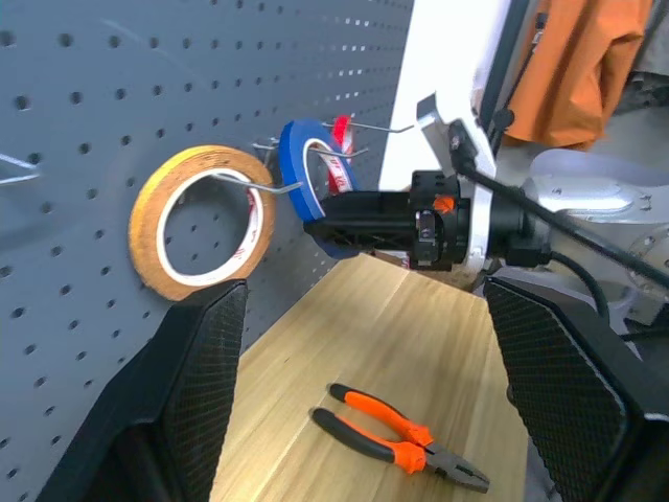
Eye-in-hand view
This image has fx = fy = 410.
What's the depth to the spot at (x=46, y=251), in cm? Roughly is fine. ~21 centimeters
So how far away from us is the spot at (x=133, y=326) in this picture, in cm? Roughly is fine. ~27 centimeters
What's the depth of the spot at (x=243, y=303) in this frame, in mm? ~103 millimeters
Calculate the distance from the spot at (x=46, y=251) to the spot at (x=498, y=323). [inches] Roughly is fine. ~8 inches
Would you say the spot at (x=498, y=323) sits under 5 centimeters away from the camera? no
